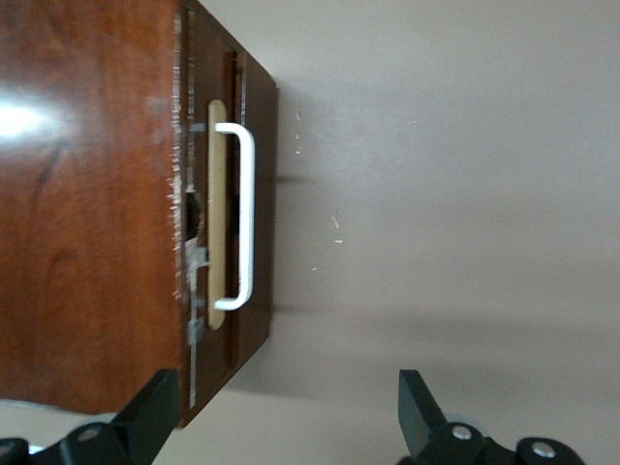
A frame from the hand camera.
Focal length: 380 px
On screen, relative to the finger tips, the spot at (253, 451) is lower.
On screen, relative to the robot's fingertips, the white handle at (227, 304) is higher.
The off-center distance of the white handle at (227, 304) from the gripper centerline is 0.07 m to the left.
